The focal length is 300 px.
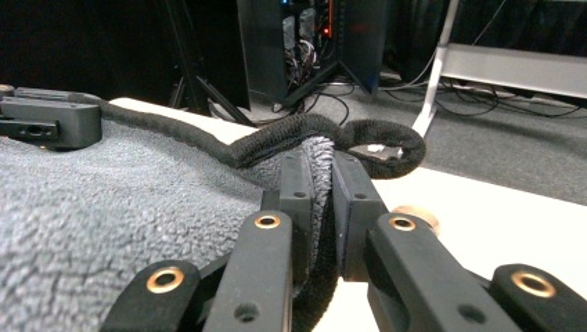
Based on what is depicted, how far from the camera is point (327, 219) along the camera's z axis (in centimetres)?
9.3

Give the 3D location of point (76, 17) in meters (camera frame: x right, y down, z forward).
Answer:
(-0.738, -0.508, 1.020)

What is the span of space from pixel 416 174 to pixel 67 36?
1.212 meters

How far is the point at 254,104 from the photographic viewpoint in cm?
178.7

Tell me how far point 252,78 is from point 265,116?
0.708 ft

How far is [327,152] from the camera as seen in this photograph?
0.106 m

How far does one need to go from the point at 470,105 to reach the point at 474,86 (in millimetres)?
159

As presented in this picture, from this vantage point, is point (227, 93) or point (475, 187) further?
point (227, 93)

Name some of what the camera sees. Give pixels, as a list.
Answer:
- fabric [314,187]

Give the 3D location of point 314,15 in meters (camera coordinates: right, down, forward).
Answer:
(0.126, -0.858, 1.716)

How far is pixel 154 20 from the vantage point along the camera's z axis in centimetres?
125.5

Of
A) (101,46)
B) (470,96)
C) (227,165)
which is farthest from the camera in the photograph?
(470,96)

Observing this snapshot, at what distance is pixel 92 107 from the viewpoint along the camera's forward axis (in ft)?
0.543

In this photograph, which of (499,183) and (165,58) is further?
(165,58)

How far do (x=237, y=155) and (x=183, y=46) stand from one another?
1366 mm

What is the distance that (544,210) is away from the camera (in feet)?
0.950

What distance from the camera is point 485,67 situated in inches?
50.00

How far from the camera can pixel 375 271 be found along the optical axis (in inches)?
2.75
